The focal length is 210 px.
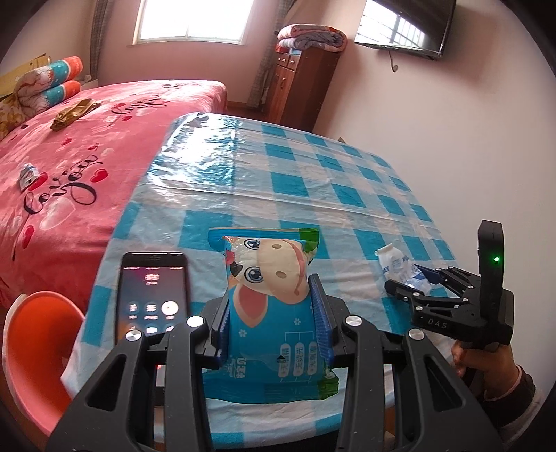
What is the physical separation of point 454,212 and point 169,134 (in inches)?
33.90

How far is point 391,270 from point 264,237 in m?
0.20

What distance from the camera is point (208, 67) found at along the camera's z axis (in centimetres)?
195.8

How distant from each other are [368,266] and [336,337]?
0.20 m

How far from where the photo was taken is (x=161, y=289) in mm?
155

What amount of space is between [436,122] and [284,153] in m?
0.69

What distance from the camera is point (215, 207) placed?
0.815 ft

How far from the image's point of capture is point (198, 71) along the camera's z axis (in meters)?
1.96

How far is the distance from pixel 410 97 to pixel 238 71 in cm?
218.0

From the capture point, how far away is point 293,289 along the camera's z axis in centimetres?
10.0

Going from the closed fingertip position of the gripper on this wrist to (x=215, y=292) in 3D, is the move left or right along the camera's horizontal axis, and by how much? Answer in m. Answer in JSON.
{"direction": "left", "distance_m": 0.052}

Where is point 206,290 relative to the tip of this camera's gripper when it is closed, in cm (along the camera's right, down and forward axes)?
(-6.0, 2.1, 4.4)

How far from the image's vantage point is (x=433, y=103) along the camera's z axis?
1.862 ft

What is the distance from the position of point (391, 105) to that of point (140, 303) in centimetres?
116.5

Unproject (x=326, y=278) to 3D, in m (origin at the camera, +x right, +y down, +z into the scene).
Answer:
(0.056, 0.055, 0.222)

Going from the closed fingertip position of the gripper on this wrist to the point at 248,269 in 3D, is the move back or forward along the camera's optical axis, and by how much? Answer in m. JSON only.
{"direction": "back", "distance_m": 0.027}

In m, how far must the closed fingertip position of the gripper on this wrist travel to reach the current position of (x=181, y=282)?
0.09

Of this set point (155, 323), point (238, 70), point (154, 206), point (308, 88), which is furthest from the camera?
point (238, 70)

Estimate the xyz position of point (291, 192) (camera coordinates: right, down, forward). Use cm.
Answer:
(2.4, -5.1, 31.3)

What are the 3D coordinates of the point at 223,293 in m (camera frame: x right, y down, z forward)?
(-0.046, 0.059, 0.179)

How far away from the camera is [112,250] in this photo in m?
0.17

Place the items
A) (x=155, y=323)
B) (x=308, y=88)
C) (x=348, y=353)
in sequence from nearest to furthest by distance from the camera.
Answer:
(x=348, y=353), (x=155, y=323), (x=308, y=88)

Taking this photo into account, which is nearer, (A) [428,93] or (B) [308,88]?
(A) [428,93]

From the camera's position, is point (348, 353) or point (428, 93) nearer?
point (348, 353)

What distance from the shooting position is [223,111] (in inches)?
57.29

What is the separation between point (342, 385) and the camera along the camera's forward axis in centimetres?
14.0

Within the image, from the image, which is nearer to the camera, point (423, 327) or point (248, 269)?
point (248, 269)
